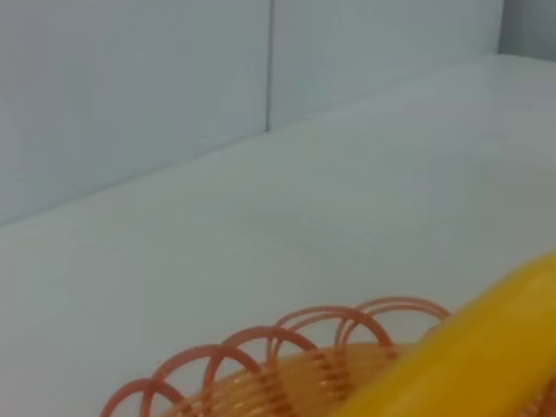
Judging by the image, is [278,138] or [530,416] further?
[278,138]

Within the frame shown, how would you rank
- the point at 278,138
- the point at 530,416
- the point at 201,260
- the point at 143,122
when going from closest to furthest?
the point at 530,416
the point at 201,260
the point at 143,122
the point at 278,138

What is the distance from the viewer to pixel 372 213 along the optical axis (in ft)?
1.89

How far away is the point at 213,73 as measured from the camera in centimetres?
63.8

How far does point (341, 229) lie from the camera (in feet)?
1.82

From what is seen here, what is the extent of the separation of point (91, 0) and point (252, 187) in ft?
0.49

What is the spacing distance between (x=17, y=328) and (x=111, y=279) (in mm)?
63

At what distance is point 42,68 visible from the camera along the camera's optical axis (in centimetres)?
52.0

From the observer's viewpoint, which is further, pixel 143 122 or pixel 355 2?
pixel 355 2

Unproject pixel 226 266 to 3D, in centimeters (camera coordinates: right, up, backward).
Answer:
(-2.6, -3.0, -50.0)

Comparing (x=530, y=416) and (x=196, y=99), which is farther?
(x=196, y=99)

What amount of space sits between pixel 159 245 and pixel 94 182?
0.08m

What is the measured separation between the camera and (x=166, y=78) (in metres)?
0.60

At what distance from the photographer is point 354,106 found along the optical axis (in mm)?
793

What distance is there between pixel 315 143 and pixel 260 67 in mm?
67

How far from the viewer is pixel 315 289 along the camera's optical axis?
48.1 cm

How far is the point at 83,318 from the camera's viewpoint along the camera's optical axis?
1.443 ft

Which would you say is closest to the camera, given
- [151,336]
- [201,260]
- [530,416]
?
[530,416]

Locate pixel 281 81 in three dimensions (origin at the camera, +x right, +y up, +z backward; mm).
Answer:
(2, 89, -703)

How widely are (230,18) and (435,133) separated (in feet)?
0.60

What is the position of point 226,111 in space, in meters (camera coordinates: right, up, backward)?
(-0.035, 0.065, -0.660)

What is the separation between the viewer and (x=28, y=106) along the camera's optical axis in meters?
0.52
